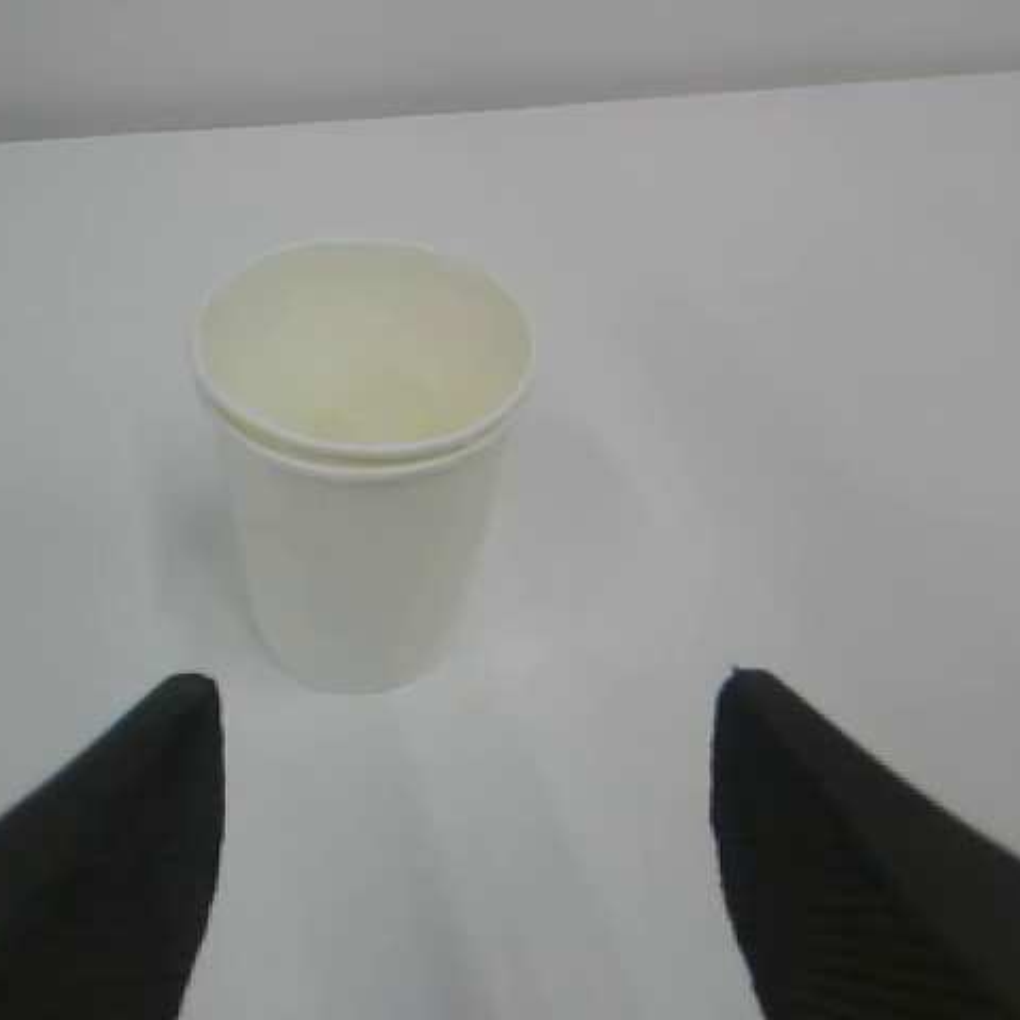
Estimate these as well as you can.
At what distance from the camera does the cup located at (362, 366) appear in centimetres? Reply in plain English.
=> Relative to the camera, the cup located at (362, 366) sits at a depth of 23.9 cm.
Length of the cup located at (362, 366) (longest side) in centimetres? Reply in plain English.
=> In real life, the cup located at (362, 366) is about 9.9 cm long.
